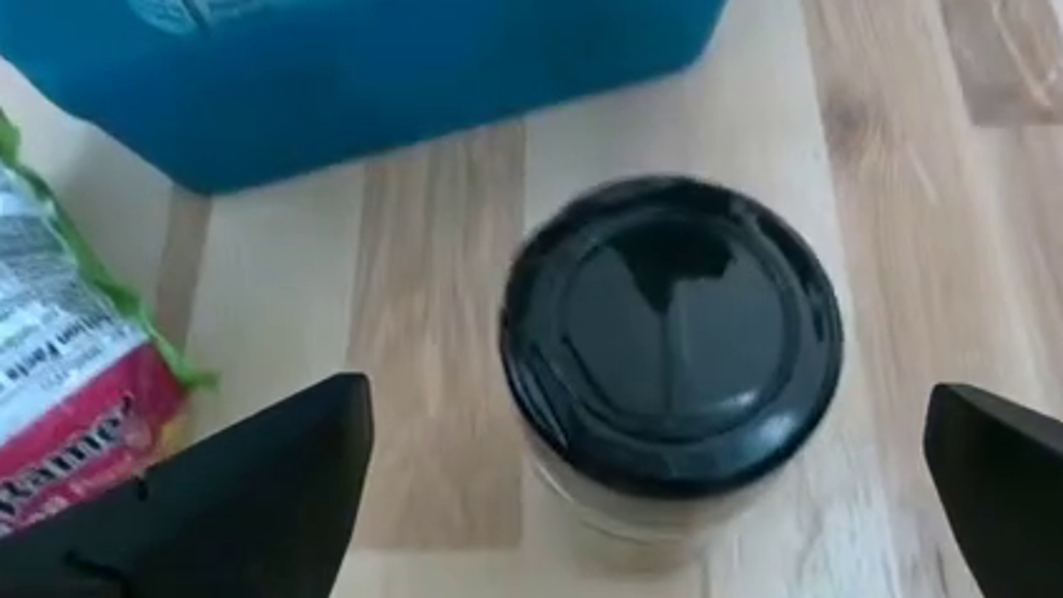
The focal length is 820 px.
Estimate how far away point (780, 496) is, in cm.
19.6
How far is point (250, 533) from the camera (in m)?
0.075
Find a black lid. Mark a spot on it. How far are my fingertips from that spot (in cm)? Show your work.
Where the fingertips would meet: at (657, 414), depth ≈ 10.9 cm
Black lid: at (669, 317), depth ≈ 10.3 cm
Ahead = object depth - fingertip depth = 10.3 - 10.9 = -0.6 cm
Right of the fingertips ≈ 0.1 cm
Down from the fingertips ≈ -1.3 cm
Straight-line distance = √(ahead² + right² + down²) = √((-0.6)² + 0.1² + (-1.3)²) = 1.4 cm
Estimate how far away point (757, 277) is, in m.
0.106
